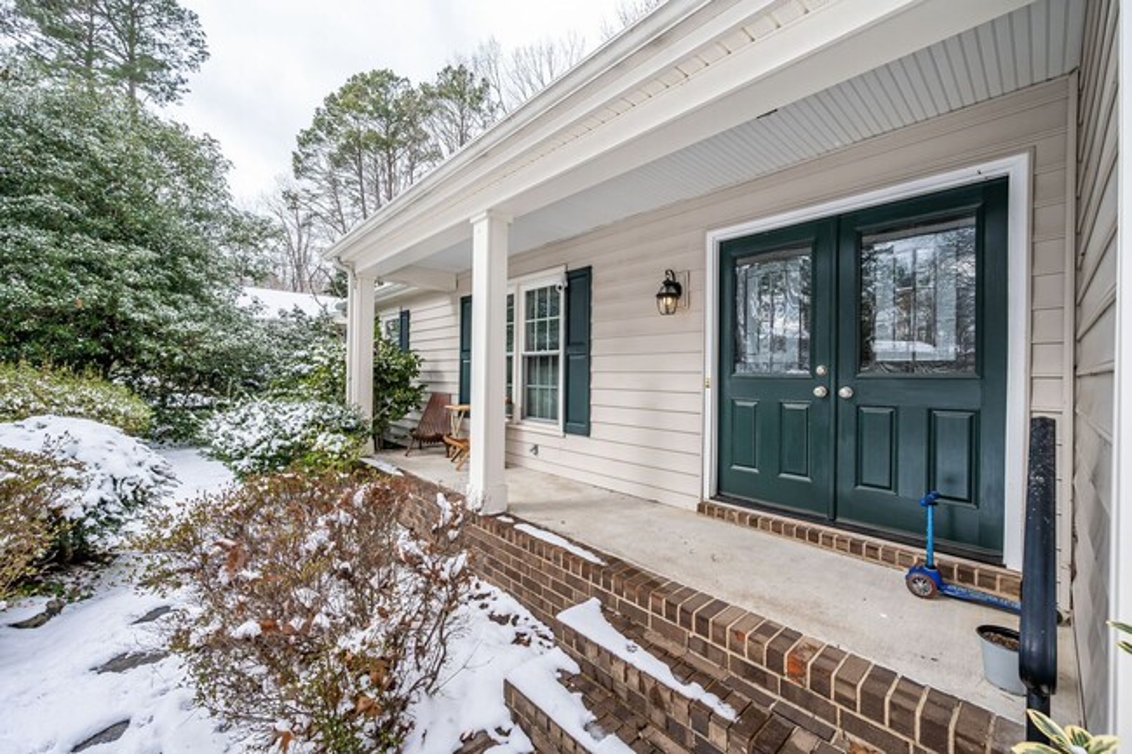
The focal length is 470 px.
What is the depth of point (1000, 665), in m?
1.534
